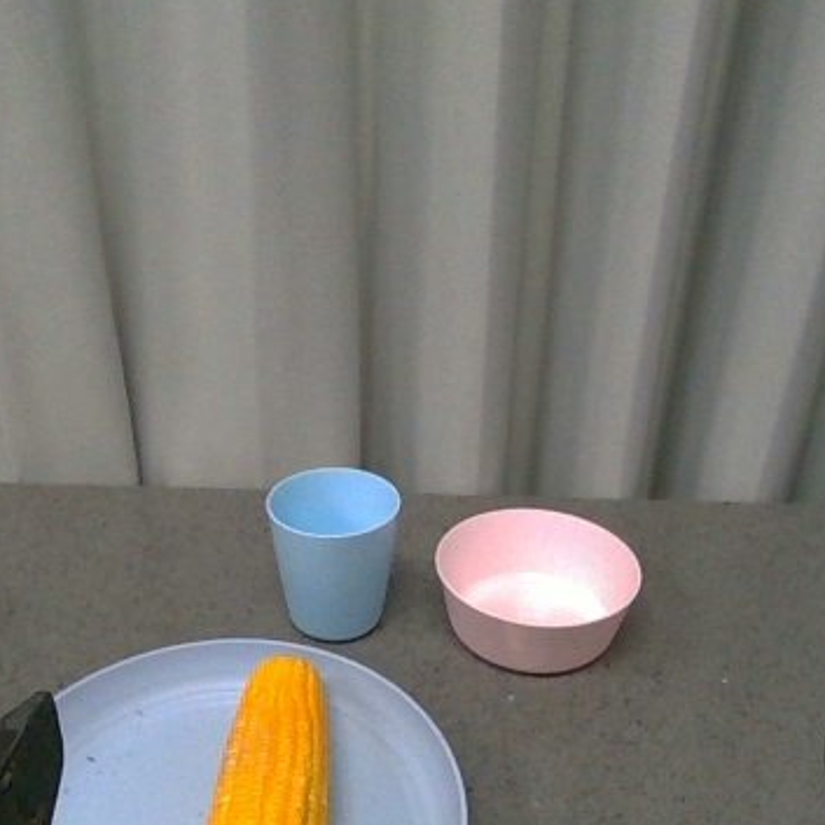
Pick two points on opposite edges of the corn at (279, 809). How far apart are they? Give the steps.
True span ≈ 4.8 cm
Endpoints: (215, 799), (328, 818)
Span in the image = √((328 - 215)² + (818 - 799)²) = 115 px
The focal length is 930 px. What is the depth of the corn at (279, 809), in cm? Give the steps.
Distance from the camera = focal length · true span / span in the image = 930 · 4.8 / 115 = 38.8 cm
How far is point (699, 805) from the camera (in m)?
0.447
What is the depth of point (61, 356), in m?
0.663
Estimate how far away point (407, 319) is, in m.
0.665
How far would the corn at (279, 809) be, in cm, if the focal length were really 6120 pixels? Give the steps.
Distance from the camera = focal length · true span / span in the image = 6120 · 4.8 / 115 = 255.4 cm
